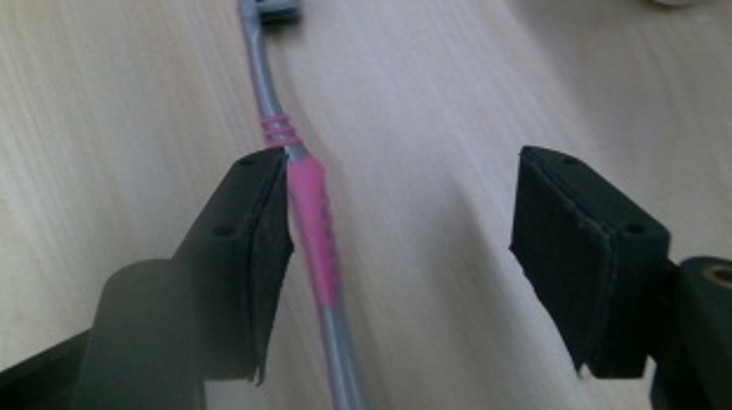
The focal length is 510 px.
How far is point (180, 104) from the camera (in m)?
0.147
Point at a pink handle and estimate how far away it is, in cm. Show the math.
Location: (307, 175)
Endpoints: (303, 159), (324, 304)
Size in pixels = sqrt((324 - 303)**2 + (304 - 159)**2) = 147 px
Real size ~ 3.7 cm
Depth = focal length * real size / size in pixels = 510 * 3.7 / 147 = 12.8 cm
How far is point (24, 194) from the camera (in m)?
0.143
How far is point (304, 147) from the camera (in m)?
0.139
